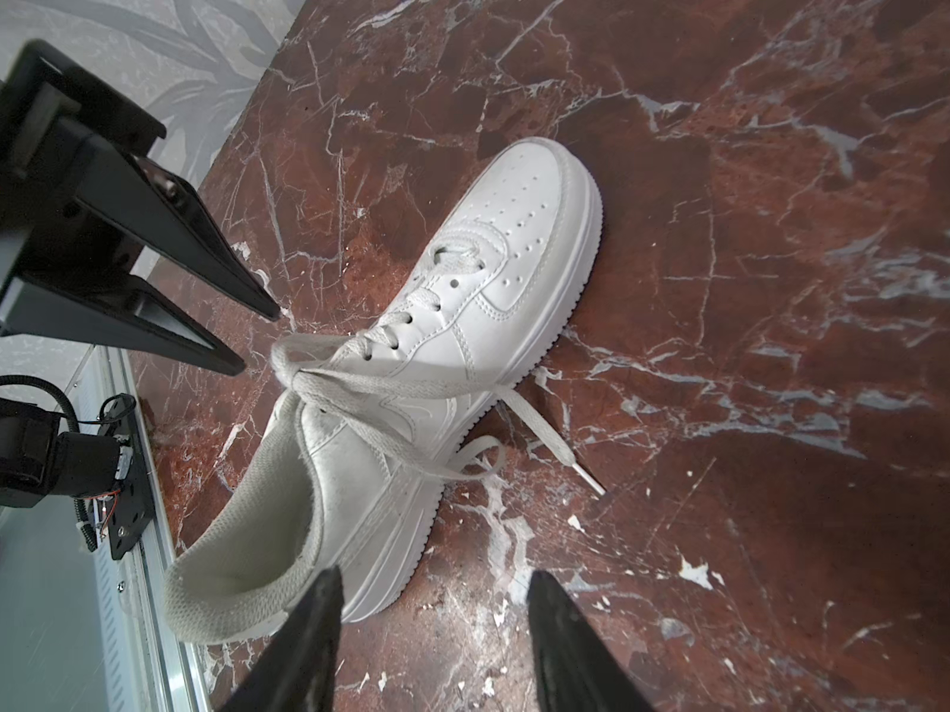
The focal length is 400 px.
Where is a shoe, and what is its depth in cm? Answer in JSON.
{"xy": [386, 396], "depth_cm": 17.8}
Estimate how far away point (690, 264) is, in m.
0.198
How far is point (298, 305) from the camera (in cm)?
37.4
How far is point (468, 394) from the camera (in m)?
0.199
